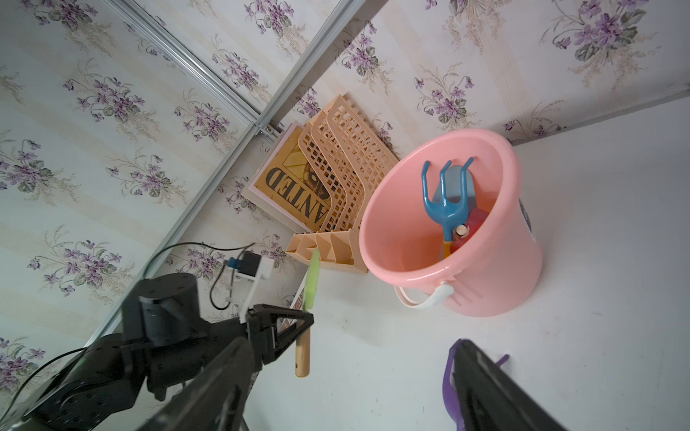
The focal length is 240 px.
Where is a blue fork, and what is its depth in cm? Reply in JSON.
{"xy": [446, 213], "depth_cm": 36.5}
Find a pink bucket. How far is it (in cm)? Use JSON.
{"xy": [482, 280], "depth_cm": 27.0}
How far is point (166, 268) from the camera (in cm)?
64.4
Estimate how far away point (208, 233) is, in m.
0.707
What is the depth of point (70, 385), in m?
0.237
